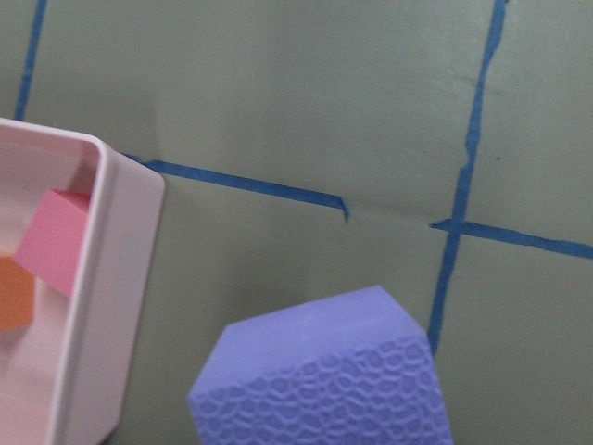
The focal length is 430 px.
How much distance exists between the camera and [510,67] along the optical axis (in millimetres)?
328

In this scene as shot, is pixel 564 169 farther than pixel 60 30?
No

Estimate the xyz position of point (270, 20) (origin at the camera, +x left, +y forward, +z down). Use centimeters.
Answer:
(2.3, 36.0, -16.8)

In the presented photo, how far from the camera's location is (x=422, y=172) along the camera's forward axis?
0.335m

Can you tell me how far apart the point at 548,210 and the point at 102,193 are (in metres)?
0.314

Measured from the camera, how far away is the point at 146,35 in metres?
0.378

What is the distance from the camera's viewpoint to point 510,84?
328mm

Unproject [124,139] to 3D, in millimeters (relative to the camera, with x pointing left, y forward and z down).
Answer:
(152, 377, -72)

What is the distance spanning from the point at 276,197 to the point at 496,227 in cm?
17.2

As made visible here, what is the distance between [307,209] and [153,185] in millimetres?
125

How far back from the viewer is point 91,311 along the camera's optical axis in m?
0.287

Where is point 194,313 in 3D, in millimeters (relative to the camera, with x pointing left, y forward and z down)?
(87, 361, 78)

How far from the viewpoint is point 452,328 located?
1.073 ft

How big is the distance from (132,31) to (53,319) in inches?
10.46

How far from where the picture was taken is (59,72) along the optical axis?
0.390 meters

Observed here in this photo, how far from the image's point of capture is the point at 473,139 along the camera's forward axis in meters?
0.330

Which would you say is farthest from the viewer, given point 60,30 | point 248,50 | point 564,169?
point 60,30

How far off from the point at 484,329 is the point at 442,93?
0.185 metres

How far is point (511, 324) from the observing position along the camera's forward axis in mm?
320

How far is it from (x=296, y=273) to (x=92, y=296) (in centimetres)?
15.0

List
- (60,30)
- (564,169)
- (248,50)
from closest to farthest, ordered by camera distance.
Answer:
(564,169)
(248,50)
(60,30)

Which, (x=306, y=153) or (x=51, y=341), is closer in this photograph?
(x=306, y=153)

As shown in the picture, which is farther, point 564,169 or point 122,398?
point 122,398
